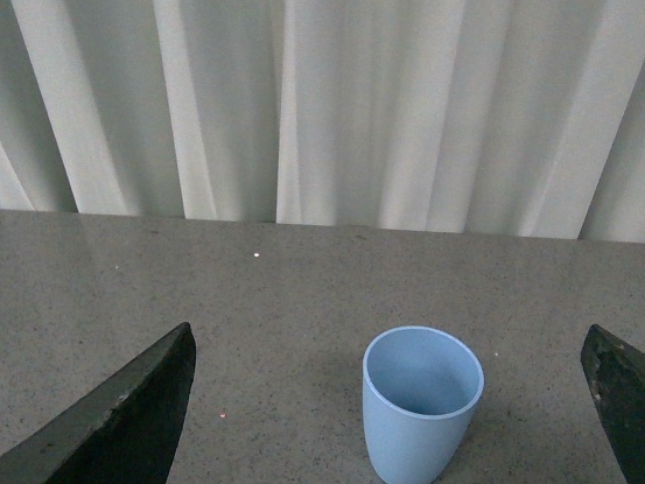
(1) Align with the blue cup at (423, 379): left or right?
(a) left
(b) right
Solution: (b)
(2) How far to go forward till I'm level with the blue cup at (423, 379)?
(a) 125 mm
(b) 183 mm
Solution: (b)
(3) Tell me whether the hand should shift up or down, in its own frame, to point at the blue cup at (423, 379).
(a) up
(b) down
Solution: (b)
